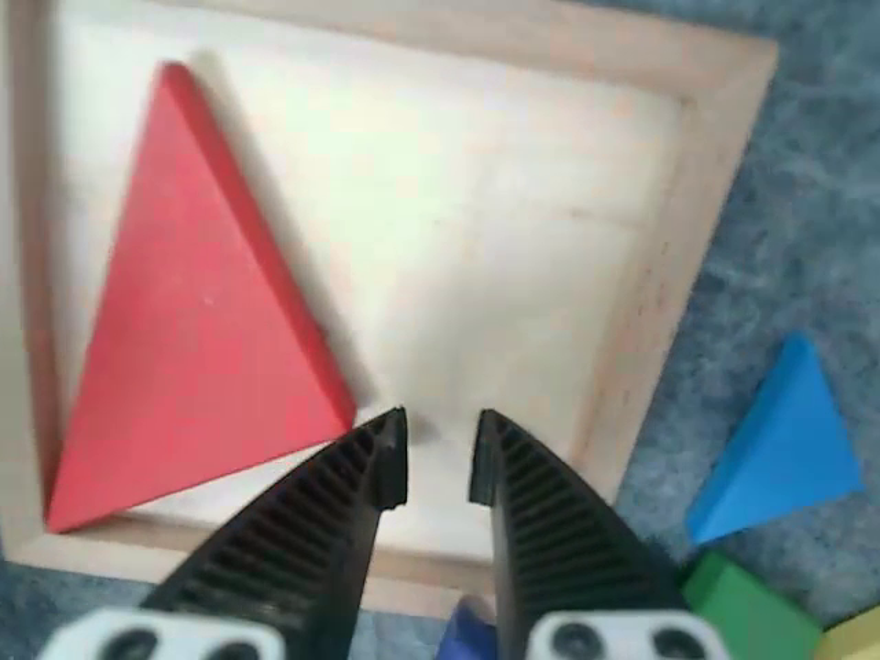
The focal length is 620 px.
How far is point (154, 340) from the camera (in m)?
0.118
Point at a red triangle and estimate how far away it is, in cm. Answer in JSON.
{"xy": [234, 349], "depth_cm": 11.7}
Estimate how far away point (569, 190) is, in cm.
11.0
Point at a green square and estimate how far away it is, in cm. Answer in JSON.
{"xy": [759, 626], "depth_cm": 13.7}
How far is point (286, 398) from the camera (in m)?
0.119
